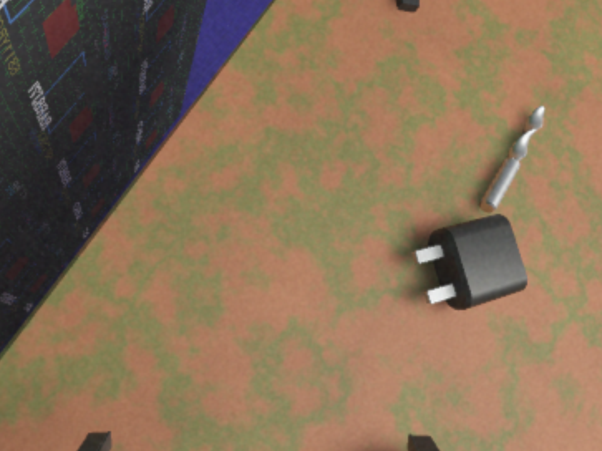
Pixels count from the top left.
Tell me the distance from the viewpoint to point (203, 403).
8.1 in
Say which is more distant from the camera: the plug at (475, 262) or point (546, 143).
point (546, 143)
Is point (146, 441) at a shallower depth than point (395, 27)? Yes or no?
yes
